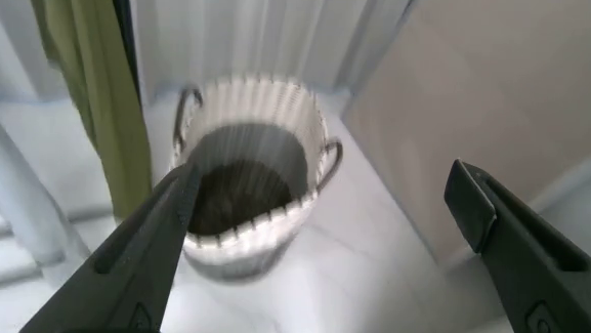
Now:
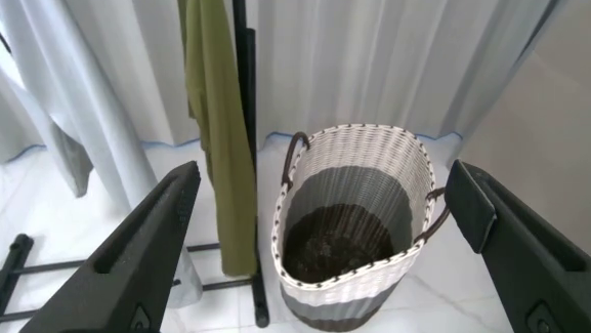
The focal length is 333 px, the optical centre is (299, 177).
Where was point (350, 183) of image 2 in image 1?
[248, 141]
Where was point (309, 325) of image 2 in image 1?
[214, 281]
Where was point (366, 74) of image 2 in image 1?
[261, 24]
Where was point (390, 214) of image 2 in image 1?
[289, 168]
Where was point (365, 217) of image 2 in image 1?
[265, 173]
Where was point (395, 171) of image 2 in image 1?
[292, 127]
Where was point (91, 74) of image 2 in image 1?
out of view
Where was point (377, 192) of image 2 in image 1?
[275, 147]
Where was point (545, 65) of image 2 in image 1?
[422, 26]
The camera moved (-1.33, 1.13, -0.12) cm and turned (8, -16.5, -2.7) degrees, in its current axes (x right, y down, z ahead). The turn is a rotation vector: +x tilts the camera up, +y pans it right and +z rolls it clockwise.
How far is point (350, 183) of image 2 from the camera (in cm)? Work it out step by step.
Match in image 1: (248, 141)
Lens distortion: small
Corrected for the turn = (248, 141) rotated by (-8, 16.5, 2.7) degrees = (345, 188)
Disparity in x = 345 − 350 = -5 px, too small to triangulate
Depth ≈ 102.4 cm
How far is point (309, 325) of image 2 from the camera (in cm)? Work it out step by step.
Match in image 1: (214, 281)
Lens distortion: small
Corrected for the turn = (214, 281) rotated by (-8, 16.5, 2.7) degrees = (304, 328)
Disparity in x = 304 − 309 = -5 px, too small to triangulate
Depth ≈ 92.9 cm
